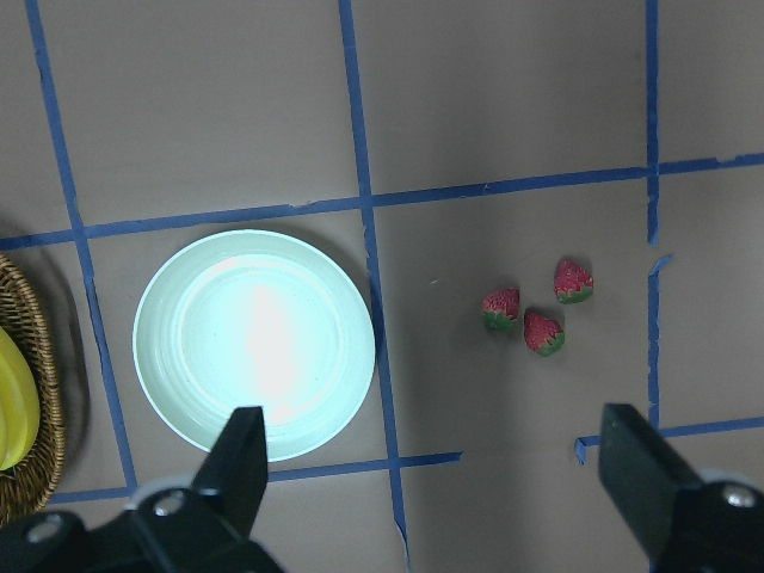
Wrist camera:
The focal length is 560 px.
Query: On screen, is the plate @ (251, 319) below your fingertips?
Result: No
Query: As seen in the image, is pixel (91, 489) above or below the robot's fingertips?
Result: Below
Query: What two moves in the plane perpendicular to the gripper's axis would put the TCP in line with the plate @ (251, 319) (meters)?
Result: Left 0.136 m, then down 0.054 m
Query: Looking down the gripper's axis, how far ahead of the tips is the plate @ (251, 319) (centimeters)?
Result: 30.2 cm
